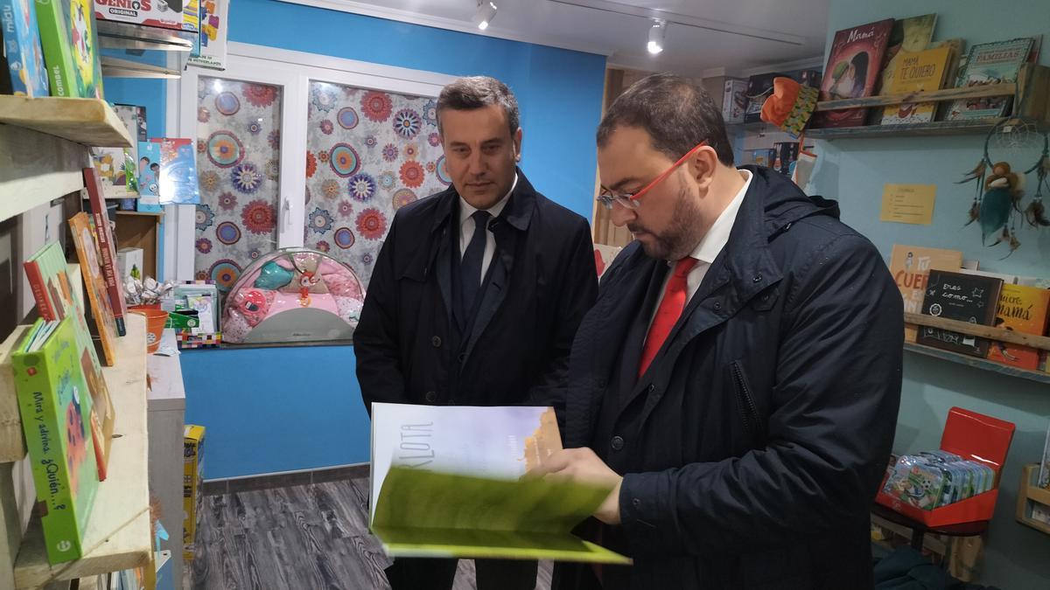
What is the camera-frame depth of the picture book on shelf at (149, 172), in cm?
363.9
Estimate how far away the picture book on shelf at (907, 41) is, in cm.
294.3
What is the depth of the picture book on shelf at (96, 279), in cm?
149.0
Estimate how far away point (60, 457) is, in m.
0.752
